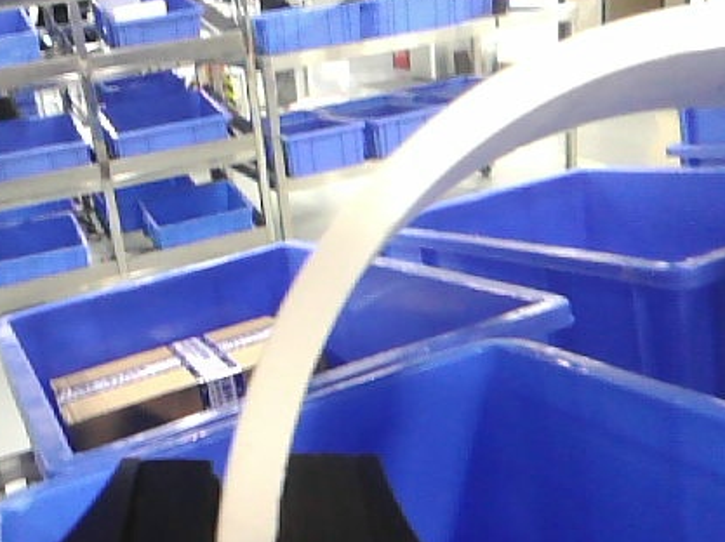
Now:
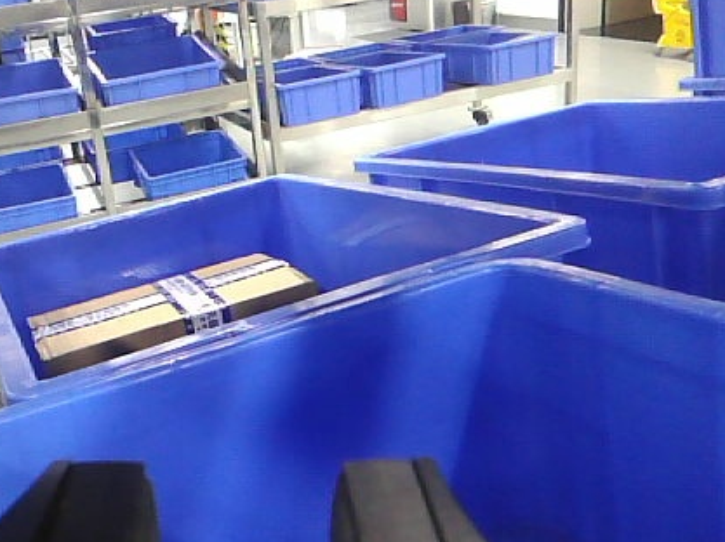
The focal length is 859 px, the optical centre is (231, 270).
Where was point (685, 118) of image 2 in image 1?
[671, 189]
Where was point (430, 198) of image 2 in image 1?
[427, 272]
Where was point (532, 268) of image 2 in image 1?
[520, 348]
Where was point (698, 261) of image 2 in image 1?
[675, 337]
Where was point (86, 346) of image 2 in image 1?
[107, 411]
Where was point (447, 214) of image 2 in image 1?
[443, 289]
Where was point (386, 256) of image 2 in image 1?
[389, 325]
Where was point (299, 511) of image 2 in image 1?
out of view
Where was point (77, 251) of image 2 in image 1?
[97, 316]
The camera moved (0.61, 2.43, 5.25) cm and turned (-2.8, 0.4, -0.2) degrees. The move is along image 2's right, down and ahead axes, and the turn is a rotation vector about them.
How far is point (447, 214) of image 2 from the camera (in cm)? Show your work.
In image 1: (443, 289)
Lens distortion: small
With the camera's turn undone = (443, 289) rotated by (2.8, -0.4, 0.2) degrees = (437, 248)
Parallax in y = 248 − 214 = 34 px
Pixels from centre = 248 − 270 = -22 px
Depth = (focal length × move down − pixels from centre × move ahead) ÷ parallax = (859 × 2.43 − (-22) × 5.25) ÷ 34 = (2087.37 − (-115.5)) ÷ 34 = 2202.87 ÷ 34 = 64.8 cm
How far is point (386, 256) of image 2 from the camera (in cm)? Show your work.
In image 1: (389, 325)
Lens distortion: small
With the camera's turn undone = (389, 325) rotated by (2.8, -0.4, 0.2) degrees = (382, 283)
Parallax in y = 283 − 256 = 27 px
Pixels from centre = 283 − 270 = 13 px
Depth = (focal length × move down − pixels from centre × move ahead) ÷ parallax = (859 × 2.43 − 13 × 5.25) ÷ 27 = (2087.37 − 68.25) ÷ 27 = 2019.12 ÷ 27 = 74.8 cm
